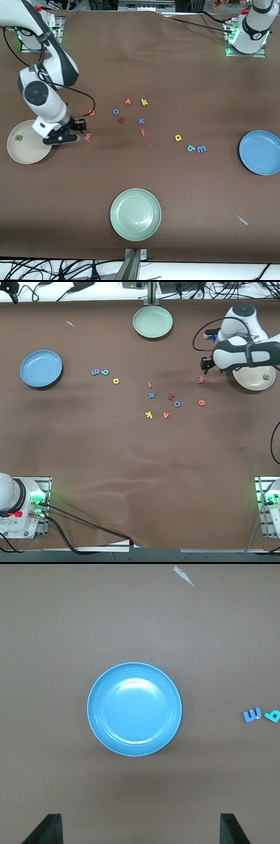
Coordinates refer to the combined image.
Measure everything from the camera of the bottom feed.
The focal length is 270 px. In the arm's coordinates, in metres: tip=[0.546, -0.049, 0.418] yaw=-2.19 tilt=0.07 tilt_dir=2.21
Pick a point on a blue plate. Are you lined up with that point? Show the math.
Blue plate: at (135, 709)
Where the gripper would land: (158, 717)
Error right in the image: about -0.048 m
Error up in the image: about 0.019 m
Image right, in the arm's axes = (cos(yaw), sin(yaw)) = (cos(-2.19), sin(-2.19)) = (-0.580, -0.814)
Image up, in the arm's axes = (-sin(yaw), cos(yaw)) = (0.814, -0.580)
Move = error right * image right + error up * image up = -0.048 * (-0.580, -0.814) + 0.019 * (0.814, -0.580) = (0.043, 0.028) m
New position = tip + move = (0.546, -0.049) + (0.043, 0.028) = (0.589, -0.021) m
Distance to move = sqrt(0.043^2 + 0.028^2) = 0.051 m
Lined up (within 0.02 m)? 0.051 >= 0.02, so no
